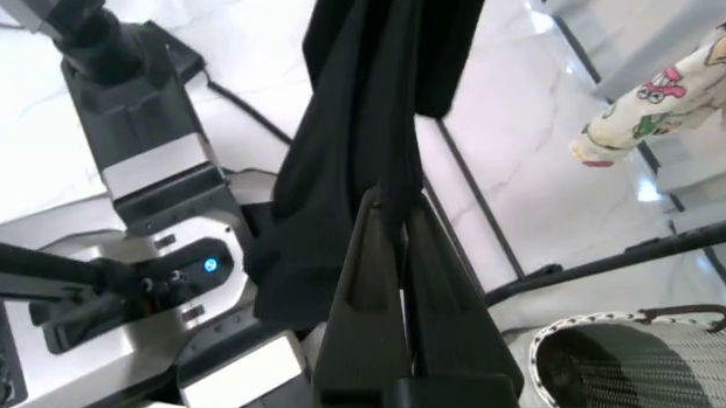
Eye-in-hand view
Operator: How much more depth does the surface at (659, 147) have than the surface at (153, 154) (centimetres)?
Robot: Around 78 cm.
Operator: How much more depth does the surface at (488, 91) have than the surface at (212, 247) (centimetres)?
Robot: Around 82 cm.
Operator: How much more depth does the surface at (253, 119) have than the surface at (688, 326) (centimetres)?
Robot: Around 47 cm.
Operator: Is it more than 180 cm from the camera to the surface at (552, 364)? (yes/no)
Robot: No.
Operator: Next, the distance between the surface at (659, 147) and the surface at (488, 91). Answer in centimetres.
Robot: Around 62 cm.
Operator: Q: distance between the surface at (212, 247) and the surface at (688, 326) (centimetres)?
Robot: Around 81 cm.
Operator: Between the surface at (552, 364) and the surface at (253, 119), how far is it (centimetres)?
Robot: Around 109 cm.
